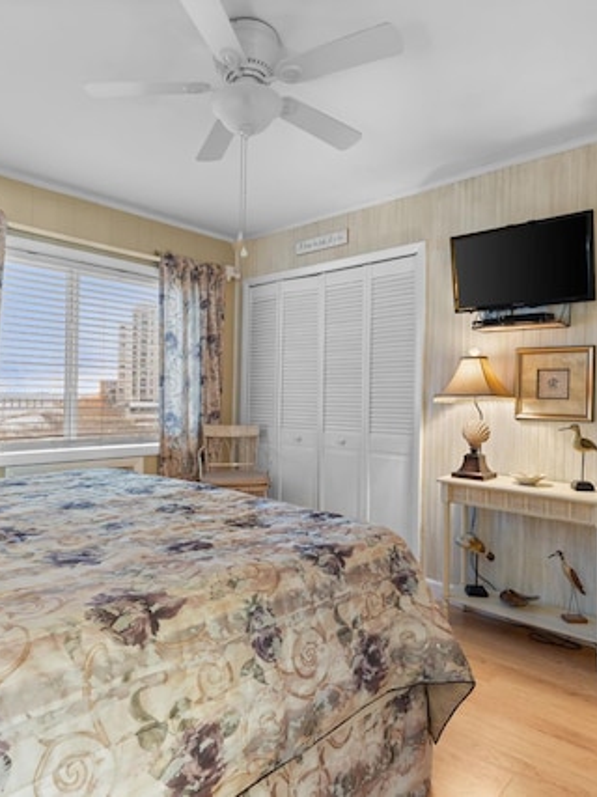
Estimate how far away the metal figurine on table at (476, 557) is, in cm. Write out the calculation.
Opposite edges: (473, 532), (483, 598)
Real size ~ 38.6 cm
Size in pixels = sqrt((483 - 473)**2 + (598 - 532)**2) = 67 px
Focal length ~ 540 px
Distance = focal length * real size / size in pixels = 540 * 38.6 / 67 = 311.1 cm
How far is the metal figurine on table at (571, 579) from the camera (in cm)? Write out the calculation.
Opposite edges: (561, 550), (576, 624)
Real size ~ 39.8 cm
Size in pixels = sqrt((576 - 561)**2 + (624 - 550)**2) = 76 px
Distance = focal length * real size / size in pixels = 540 * 39.8 / 76 = 282.8 cm
